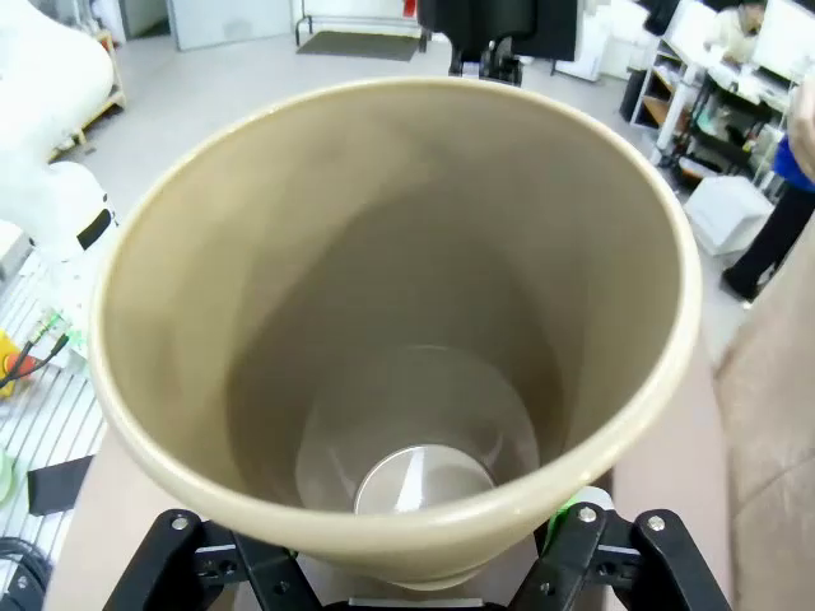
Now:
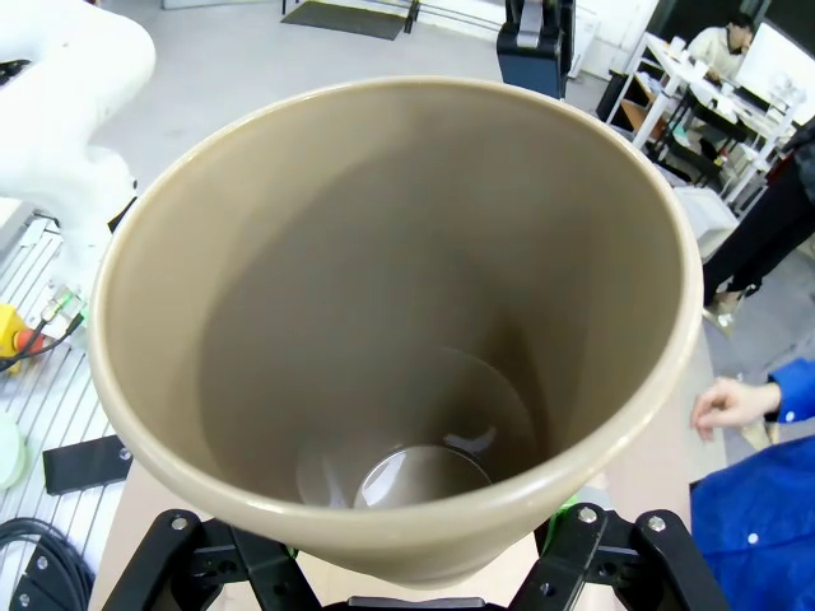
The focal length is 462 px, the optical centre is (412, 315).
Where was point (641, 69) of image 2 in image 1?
[658, 62]
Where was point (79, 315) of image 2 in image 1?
[64, 335]
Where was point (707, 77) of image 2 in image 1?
[724, 60]
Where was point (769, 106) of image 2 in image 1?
[790, 83]
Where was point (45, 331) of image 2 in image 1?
[31, 353]
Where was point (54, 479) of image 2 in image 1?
[37, 499]
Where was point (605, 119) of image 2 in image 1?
[629, 118]
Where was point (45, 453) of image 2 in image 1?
[29, 474]
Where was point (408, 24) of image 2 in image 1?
[422, 44]
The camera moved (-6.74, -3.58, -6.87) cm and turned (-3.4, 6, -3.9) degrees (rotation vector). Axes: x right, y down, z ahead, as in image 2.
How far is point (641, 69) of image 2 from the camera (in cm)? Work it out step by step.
Match in image 1: (658, 62)
Lens distortion: too large to triangulate
Estimated depth ≈ 249.2 cm
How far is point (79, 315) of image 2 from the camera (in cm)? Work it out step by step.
Match in image 1: (64, 335)
Lens distortion: too large to triangulate
Estimated depth ≈ 52.7 cm
